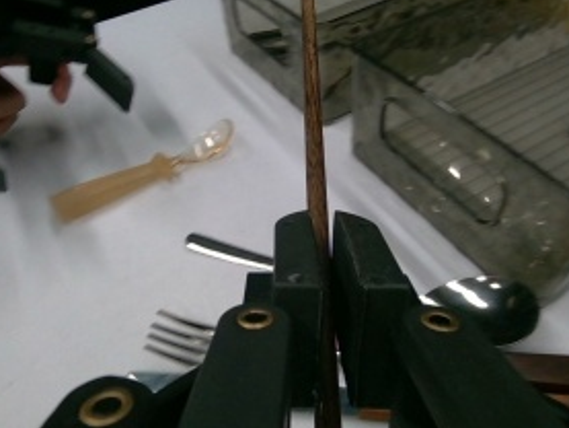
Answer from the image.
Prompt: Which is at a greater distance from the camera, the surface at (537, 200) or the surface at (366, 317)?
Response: the surface at (537, 200)

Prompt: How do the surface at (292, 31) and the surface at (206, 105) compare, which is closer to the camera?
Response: the surface at (292, 31)

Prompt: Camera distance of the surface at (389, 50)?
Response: ~26.8 cm

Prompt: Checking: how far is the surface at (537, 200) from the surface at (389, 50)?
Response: ~13.4 cm

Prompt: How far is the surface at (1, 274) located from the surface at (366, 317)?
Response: ~26.2 cm

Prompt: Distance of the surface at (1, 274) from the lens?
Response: ~26.1 cm

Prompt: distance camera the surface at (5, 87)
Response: ~28.8 cm

